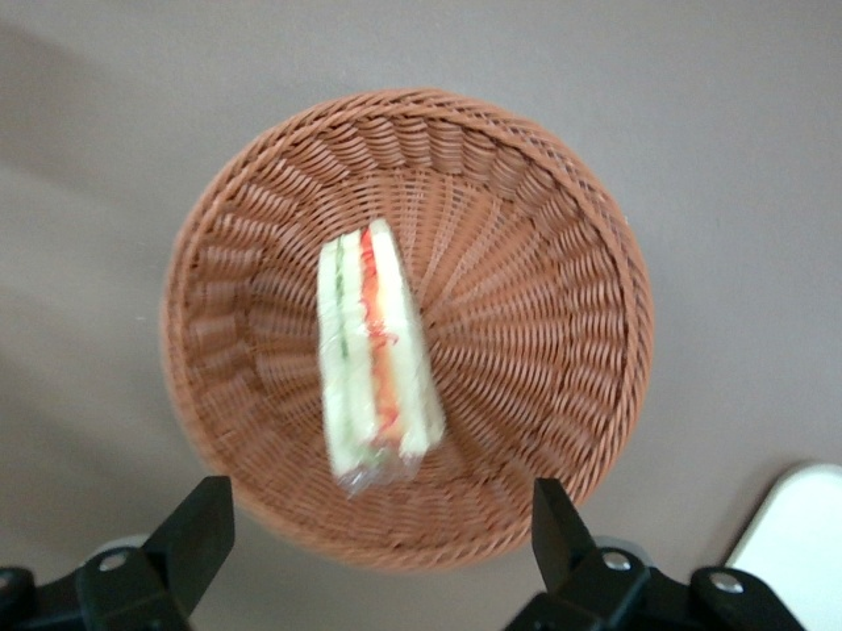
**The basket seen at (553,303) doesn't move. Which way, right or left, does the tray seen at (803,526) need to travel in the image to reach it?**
Left.

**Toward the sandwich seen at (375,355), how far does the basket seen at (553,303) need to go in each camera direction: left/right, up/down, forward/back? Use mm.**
Left by 110 mm, down by 30 mm and back by 79 mm.

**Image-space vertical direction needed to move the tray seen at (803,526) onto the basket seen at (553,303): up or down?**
Up.

